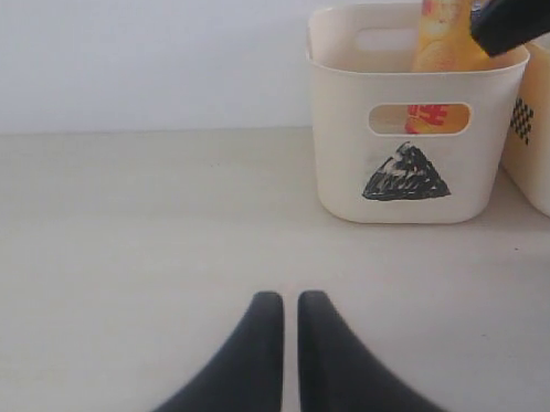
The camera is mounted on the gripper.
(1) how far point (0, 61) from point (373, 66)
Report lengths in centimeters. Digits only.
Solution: 44.3
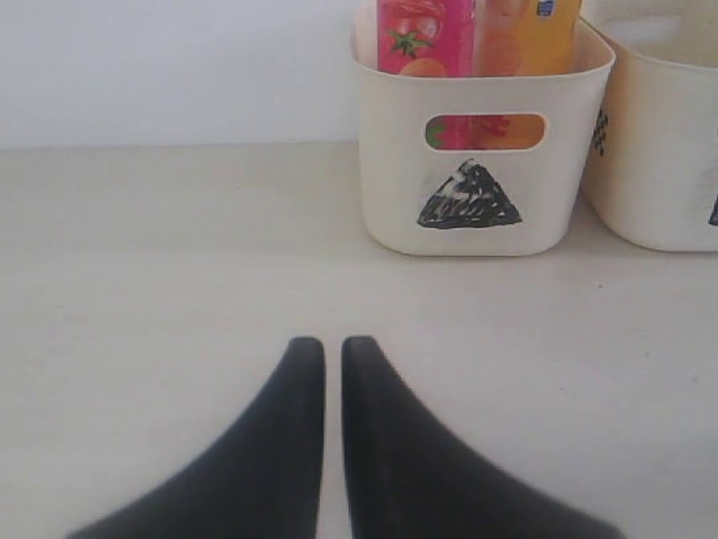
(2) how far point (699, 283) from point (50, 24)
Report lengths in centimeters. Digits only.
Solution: 60.7
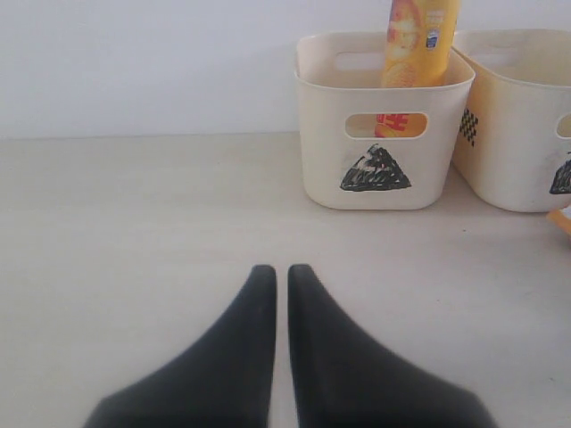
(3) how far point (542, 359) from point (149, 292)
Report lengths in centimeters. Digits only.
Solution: 31.4
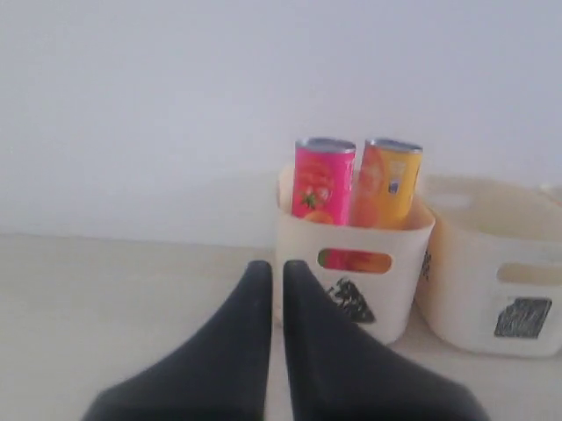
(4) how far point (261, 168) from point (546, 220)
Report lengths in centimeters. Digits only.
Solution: 40.2
